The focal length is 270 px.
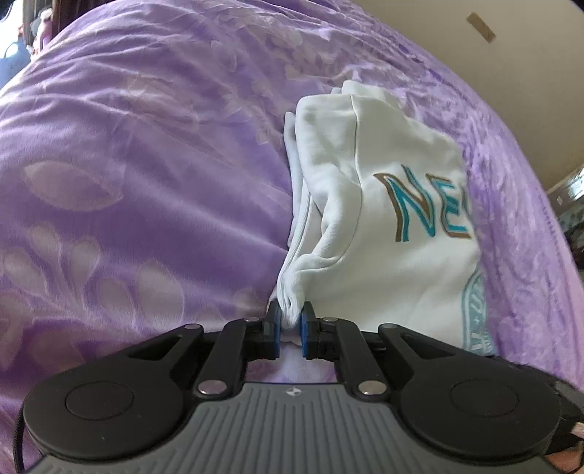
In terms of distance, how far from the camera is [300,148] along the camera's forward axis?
0.725 ft

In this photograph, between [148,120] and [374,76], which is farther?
[374,76]

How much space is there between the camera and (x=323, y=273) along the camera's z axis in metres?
0.159

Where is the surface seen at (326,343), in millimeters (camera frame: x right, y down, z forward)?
(13, 39, 100)

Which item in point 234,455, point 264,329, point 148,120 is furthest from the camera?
point 148,120

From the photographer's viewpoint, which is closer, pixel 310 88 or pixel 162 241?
pixel 162 241

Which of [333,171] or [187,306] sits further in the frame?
[333,171]

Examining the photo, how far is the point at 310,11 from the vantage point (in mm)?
407

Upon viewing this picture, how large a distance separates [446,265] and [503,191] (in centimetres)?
49.8

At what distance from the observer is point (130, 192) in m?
0.139

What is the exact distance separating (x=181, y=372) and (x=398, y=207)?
20.5cm

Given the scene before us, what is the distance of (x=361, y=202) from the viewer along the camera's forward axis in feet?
0.623

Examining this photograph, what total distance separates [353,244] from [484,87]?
7.115 feet

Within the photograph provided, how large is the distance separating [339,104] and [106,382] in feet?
0.927

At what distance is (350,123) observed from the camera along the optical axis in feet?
0.781

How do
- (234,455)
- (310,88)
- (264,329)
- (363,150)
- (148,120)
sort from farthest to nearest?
1. (310,88)
2. (363,150)
3. (148,120)
4. (264,329)
5. (234,455)

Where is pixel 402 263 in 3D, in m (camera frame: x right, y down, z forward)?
(0.085, 0.015, 0.200)

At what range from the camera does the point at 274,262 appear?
0.575ft

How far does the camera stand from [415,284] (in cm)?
19.7

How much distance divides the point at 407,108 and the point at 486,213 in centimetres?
24.6

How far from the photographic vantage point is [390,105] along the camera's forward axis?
276 mm

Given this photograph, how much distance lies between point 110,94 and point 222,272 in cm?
16.4

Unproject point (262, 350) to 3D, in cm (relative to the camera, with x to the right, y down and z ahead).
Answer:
(-1.2, 4.1, 9.8)
